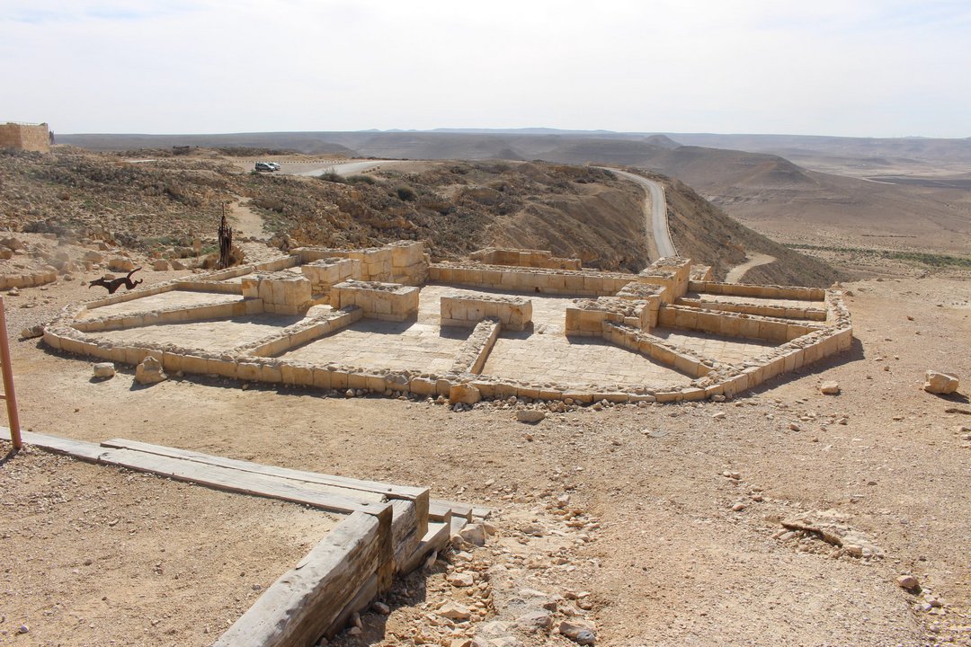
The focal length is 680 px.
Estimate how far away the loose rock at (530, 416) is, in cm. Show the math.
Edge pixels: (516, 413), (545, 418)
True span ≈ 35.5 cm
Span in pixels = √((545 − 516)² + (418 − 413)²) = 29 px
Distance = focal length × true span ÷ span in pixels = 680 × 35.5 ÷ 29 = 832.4 cm
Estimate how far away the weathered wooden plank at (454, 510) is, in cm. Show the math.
Edge pixels: (429, 508), (472, 511)
True span ≈ 35.3 cm
Span in pixels = √((472 − 429)² + (511 − 508)²) = 43 px
Distance = focal length × true span ÷ span in pixels = 680 × 35.3 ÷ 43 = 558.2 cm
